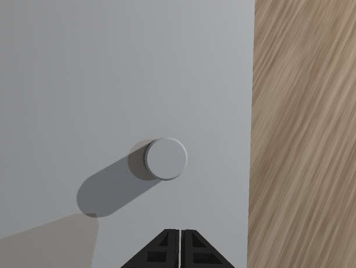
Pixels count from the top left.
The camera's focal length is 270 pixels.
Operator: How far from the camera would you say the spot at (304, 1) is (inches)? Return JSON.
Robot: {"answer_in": 10}
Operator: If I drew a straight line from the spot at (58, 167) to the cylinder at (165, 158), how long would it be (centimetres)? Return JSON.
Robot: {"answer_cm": 8}
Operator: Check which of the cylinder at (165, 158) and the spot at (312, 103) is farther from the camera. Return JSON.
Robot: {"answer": "spot at (312, 103)"}
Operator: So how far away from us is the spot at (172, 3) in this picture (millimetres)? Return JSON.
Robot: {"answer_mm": 220}
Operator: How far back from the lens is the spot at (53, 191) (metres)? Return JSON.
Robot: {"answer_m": 0.20}
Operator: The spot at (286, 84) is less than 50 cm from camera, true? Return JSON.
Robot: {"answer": true}
